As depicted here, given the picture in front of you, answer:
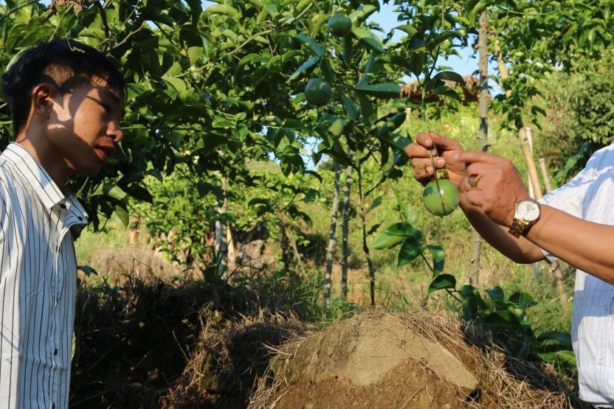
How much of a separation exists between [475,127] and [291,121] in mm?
8105

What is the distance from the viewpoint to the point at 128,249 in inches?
345

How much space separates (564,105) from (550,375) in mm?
6531

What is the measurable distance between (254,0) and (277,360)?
1.65m

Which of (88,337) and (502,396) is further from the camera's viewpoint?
(88,337)

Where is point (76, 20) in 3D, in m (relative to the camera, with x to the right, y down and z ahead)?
(-0.62, -0.49, 2.24)

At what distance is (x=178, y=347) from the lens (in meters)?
4.52

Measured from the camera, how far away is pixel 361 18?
3455 mm

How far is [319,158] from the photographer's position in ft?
12.2

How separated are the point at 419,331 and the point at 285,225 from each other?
10.1 ft

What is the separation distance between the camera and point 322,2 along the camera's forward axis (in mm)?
3935

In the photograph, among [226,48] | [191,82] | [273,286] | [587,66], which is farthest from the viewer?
[587,66]

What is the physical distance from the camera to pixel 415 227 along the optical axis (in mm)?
3587

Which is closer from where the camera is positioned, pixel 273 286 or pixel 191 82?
pixel 191 82

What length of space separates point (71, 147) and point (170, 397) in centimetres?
258

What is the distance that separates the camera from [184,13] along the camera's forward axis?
2413mm

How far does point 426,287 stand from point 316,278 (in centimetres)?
96

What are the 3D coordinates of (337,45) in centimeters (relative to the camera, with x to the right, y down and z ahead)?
(14, -71, 367)

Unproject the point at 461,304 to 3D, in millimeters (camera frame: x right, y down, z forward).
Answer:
(783, 508, 4186)

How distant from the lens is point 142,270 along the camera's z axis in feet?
21.1

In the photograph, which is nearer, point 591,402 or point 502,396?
point 591,402

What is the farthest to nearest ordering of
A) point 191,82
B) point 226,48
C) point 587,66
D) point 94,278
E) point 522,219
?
point 587,66, point 94,278, point 226,48, point 191,82, point 522,219

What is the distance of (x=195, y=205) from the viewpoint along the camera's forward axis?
704 centimetres
